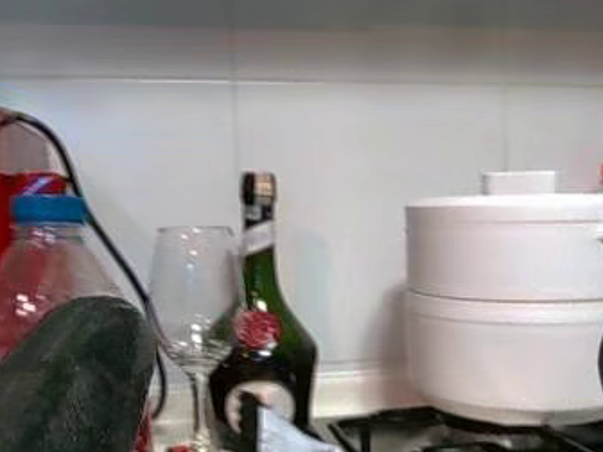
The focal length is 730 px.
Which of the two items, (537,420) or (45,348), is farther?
(537,420)

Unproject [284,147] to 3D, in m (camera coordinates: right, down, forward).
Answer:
(-0.016, -0.076, 0.722)

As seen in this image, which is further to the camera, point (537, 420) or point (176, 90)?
point (176, 90)

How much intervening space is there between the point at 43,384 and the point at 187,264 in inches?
20.65

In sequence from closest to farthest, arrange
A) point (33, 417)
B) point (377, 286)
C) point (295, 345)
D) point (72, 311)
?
point (33, 417), point (72, 311), point (295, 345), point (377, 286)

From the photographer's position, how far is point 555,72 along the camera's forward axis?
79.1 cm

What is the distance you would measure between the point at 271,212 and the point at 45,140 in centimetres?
19.0

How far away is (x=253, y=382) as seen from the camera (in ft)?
1.926

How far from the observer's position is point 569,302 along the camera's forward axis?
50.9cm

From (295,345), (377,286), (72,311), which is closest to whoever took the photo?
(72,311)

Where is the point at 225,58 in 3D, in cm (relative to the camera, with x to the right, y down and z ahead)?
(-7.3, -16.1, 71.4)

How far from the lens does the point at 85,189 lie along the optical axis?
2.231ft

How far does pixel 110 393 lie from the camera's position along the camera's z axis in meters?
0.085

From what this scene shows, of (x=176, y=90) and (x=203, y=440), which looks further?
(x=176, y=90)

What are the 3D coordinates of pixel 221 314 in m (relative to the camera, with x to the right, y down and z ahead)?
(-0.066, 0.074, 0.606)

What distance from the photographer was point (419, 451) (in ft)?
1.593

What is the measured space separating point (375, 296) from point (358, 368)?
0.245ft

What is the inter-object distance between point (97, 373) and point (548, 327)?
1.558 ft

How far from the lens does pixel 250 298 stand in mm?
614

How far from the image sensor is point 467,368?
535 millimetres

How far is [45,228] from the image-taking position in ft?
1.004

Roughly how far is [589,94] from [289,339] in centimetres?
44.4

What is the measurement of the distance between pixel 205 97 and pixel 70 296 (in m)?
0.438
